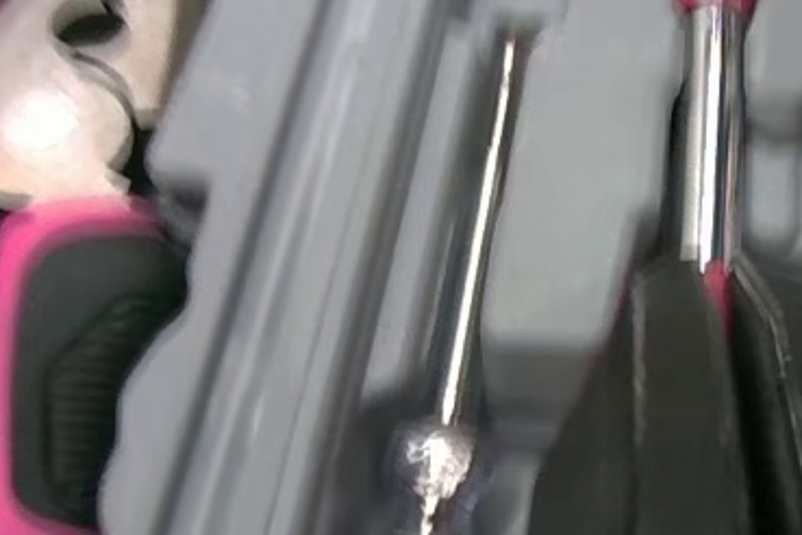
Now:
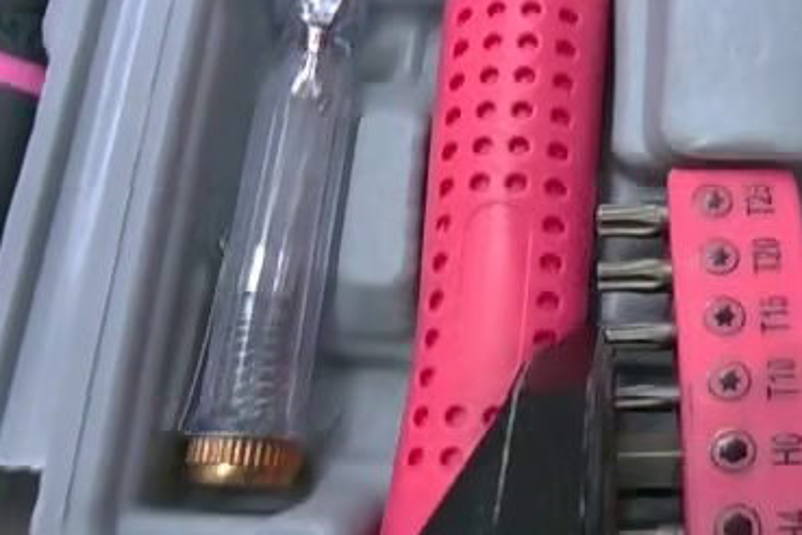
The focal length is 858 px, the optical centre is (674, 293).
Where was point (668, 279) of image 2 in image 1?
out of view
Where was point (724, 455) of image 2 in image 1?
out of view
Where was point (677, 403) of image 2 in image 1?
out of view
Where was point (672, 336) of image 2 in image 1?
out of view
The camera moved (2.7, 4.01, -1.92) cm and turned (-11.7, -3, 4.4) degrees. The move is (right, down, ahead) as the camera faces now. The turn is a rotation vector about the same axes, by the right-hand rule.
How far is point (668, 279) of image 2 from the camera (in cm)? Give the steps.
Same point in image 1: out of view, so can't triangulate
Estimated depth ~ 9.9 cm
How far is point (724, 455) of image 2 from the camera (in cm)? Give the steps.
Same point in image 1: out of view, so can't triangulate
Estimated depth ~ 8.7 cm
